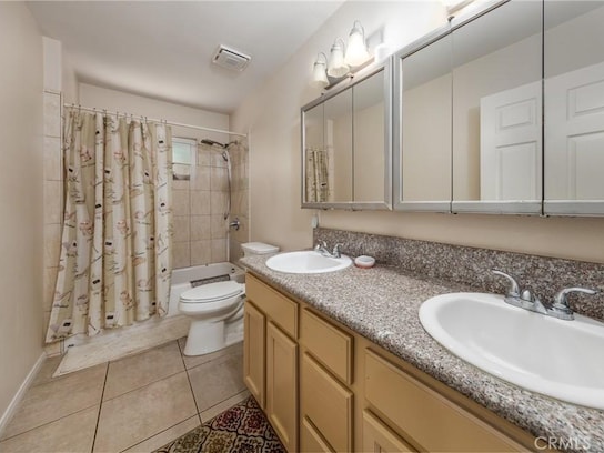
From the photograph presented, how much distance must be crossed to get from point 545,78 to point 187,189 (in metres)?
3.08

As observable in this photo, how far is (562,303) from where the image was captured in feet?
2.07

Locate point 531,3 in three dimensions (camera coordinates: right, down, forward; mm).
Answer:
(697, -675, 721)

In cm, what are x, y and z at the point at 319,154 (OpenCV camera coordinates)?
(12, -47, 160)

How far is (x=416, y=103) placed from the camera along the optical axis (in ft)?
3.38

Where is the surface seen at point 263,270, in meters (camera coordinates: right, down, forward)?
(-0.17, 0.20, 1.13)

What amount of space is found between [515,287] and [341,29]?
5.29 feet

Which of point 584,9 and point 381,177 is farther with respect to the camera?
point 381,177

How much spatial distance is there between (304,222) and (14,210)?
1.64 m

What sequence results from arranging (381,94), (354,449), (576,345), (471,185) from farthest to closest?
(381,94), (471,185), (354,449), (576,345)

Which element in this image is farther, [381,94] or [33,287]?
[33,287]

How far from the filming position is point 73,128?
192 cm

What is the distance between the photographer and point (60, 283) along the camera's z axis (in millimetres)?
1816

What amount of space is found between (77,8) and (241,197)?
1788 millimetres

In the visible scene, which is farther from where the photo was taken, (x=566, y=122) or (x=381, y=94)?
(x=381, y=94)

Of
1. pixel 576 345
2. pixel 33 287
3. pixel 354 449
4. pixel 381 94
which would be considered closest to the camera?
pixel 576 345

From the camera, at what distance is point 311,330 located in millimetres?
858

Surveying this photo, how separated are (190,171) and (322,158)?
2041 mm

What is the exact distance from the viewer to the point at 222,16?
1538 mm

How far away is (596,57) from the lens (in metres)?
0.62

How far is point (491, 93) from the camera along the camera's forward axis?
83 centimetres

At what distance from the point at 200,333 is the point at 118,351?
2.10 feet

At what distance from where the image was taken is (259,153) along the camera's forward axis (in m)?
2.42
